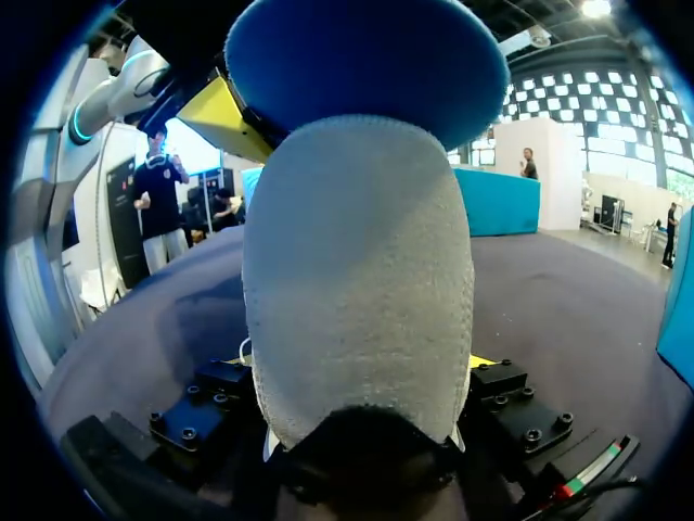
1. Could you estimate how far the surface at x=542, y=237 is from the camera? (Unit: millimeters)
432 mm
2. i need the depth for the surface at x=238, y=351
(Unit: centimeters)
15.0 cm
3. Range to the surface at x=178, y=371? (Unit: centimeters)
11.8 cm
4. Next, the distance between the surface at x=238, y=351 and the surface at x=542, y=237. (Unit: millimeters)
627 mm
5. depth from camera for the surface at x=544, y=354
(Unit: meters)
0.119 m
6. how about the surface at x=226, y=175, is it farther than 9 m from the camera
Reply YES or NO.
NO
